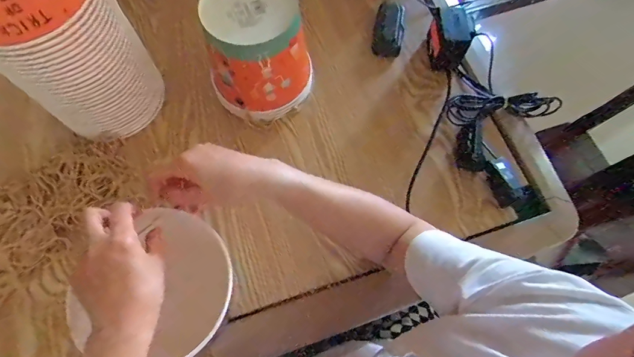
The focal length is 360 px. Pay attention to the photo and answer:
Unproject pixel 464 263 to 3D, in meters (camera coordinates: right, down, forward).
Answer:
(0.146, 0.084, 0.359)

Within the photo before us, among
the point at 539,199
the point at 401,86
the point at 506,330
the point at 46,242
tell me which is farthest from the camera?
the point at 401,86

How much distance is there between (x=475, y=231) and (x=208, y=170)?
1.304 ft

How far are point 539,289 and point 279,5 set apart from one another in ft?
1.452

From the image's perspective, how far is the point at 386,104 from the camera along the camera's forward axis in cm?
61.8

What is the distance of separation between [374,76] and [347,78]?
0.153 ft

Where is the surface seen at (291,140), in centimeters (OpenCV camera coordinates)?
(-4.1, -6.0, 57.8)

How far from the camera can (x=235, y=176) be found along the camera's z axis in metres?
0.386

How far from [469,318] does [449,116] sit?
36.3 cm

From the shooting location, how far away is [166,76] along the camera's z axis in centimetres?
61.4

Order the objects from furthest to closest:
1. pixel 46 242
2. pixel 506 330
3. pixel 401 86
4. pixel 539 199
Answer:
pixel 401 86 > pixel 539 199 > pixel 46 242 > pixel 506 330

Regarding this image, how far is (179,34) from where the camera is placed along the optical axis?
65.5cm

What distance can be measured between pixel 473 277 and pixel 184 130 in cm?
46.4

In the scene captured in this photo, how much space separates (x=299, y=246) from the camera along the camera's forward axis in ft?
1.677

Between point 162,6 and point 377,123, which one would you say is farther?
point 162,6

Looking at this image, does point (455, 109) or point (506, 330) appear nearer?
point (506, 330)

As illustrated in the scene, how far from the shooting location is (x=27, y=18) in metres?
0.362

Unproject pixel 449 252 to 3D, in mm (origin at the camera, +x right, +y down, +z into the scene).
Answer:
(139, 78, 379)

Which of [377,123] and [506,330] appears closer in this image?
[506,330]

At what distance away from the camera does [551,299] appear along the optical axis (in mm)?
286

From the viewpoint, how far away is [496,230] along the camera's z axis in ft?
1.774

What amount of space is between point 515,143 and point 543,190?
8.4cm

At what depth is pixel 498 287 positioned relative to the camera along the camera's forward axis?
318 millimetres
